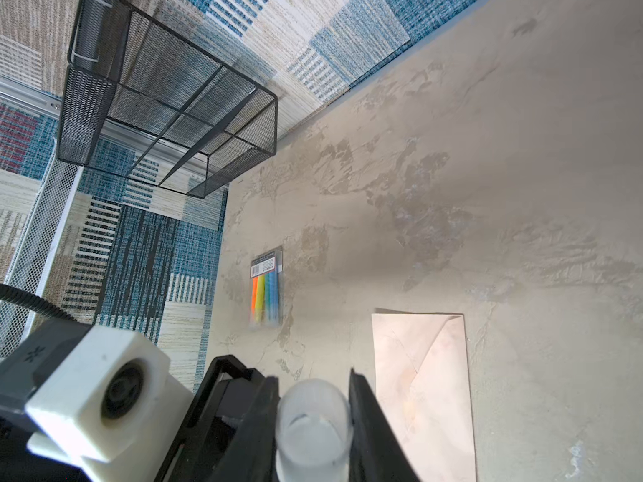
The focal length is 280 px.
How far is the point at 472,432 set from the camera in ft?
0.924

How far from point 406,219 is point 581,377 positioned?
0.218m

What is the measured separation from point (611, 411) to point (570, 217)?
14.7 cm

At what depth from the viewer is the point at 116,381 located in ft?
0.323

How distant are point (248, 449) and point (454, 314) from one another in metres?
0.300

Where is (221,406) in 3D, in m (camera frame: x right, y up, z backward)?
(-0.052, -0.080, -0.147)

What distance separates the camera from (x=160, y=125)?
2.122ft

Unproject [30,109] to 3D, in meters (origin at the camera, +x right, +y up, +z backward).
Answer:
(-0.643, 0.272, -0.599)

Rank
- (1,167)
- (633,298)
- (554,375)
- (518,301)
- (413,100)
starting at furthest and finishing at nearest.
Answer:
(1,167), (413,100), (518,301), (554,375), (633,298)

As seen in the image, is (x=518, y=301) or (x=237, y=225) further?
(x=237, y=225)

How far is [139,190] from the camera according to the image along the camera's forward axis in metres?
0.728

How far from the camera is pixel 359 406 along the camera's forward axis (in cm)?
7.8

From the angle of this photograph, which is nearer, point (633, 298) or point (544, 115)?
point (633, 298)

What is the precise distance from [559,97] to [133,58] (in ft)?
2.112

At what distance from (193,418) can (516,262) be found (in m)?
0.302

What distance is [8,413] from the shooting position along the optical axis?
0.296 ft

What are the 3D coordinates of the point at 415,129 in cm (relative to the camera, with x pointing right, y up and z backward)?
(13.4, 14.9, -40.2)

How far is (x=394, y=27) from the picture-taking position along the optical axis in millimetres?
442

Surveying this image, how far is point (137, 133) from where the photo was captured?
67.0cm

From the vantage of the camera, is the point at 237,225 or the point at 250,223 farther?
the point at 237,225

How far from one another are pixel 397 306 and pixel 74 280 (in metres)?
0.689

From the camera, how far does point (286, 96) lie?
582 mm

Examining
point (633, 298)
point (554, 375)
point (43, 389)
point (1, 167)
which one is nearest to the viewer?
point (43, 389)
